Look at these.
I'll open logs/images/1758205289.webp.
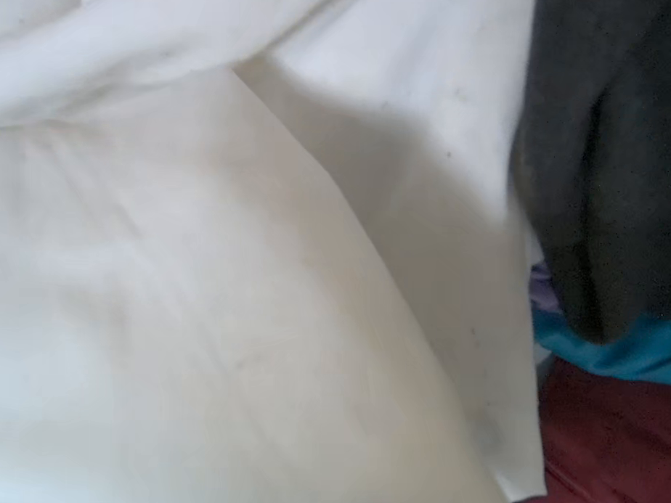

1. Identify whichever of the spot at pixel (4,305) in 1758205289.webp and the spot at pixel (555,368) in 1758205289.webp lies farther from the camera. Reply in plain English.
Between the spot at pixel (4,305) in 1758205289.webp and the spot at pixel (555,368) in 1758205289.webp, the greater distance from the camera belongs to the spot at pixel (555,368) in 1758205289.webp.
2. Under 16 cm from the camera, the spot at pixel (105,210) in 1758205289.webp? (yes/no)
yes
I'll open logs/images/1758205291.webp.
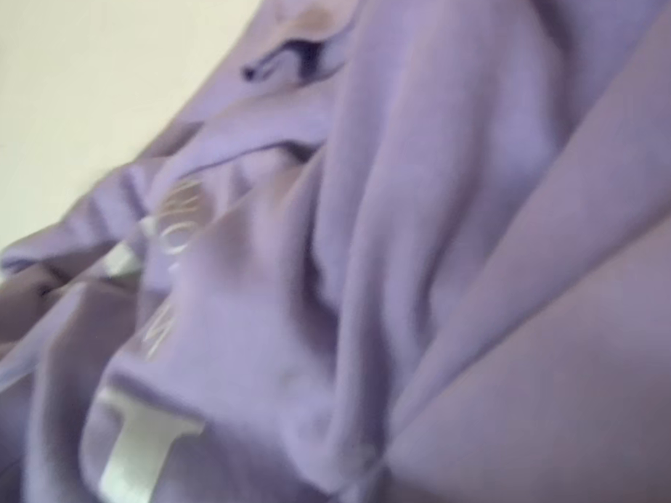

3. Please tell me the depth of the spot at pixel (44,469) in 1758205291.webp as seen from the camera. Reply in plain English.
The camera's distance to the spot at pixel (44,469) in 1758205291.webp comes out to 11.0 cm.
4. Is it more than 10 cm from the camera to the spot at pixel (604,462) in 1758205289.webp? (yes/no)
yes
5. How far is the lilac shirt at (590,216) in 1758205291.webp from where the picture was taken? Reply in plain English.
Seen from the camera, the lilac shirt at (590,216) in 1758205291.webp lies at a depth of 7.1 cm.
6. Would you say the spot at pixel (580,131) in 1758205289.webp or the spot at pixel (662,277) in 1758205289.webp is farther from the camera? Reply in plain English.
Of the spot at pixel (580,131) in 1758205289.webp and the spot at pixel (662,277) in 1758205289.webp, the camera is farther from the spot at pixel (662,277) in 1758205289.webp.
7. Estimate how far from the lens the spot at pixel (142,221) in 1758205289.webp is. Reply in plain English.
Seen from the camera, the spot at pixel (142,221) in 1758205289.webp lies at a depth of 9.1 cm.
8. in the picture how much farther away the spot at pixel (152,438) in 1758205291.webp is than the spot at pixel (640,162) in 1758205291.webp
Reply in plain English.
From the camera, the spot at pixel (152,438) in 1758205291.webp is more distant than the spot at pixel (640,162) in 1758205291.webp by 3.3 cm.
